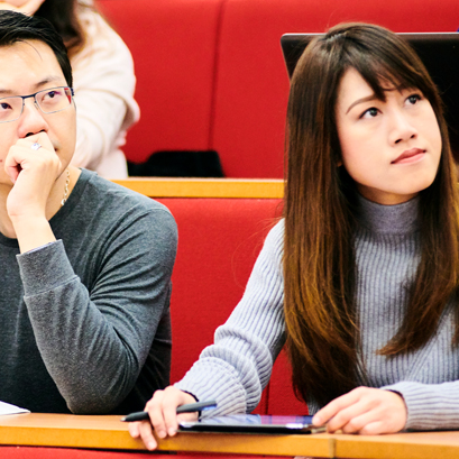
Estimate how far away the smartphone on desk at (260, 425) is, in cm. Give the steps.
Opposite edges: (179, 424), (323, 427)
Real size: about 18.4 cm
Size in the image = sqrt((323 - 179)^2 + (427 - 424)^2) = 144 px
Focal length: about 4500 px
Distance from the camera = focal length * real size / size in the image = 4500 * 18.4 / 144 = 575.0 cm
